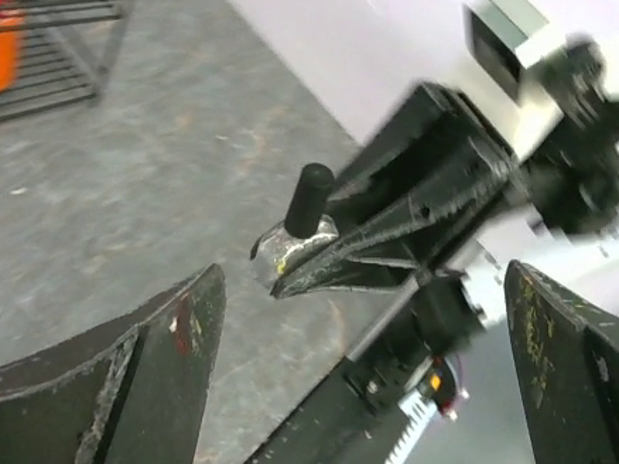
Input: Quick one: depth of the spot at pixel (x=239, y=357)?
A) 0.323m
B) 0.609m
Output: B
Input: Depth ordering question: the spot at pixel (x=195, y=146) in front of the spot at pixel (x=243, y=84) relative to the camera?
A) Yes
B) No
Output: A
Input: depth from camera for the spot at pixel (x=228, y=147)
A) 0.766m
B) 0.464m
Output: A
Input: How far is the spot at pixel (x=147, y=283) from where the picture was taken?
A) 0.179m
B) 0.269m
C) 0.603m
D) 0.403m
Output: C
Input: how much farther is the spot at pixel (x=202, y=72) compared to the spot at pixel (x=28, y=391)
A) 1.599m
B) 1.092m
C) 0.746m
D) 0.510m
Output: C
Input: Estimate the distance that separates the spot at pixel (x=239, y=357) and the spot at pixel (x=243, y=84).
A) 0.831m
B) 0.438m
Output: B
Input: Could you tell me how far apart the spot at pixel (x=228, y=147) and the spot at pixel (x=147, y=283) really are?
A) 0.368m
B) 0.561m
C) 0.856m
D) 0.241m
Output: D
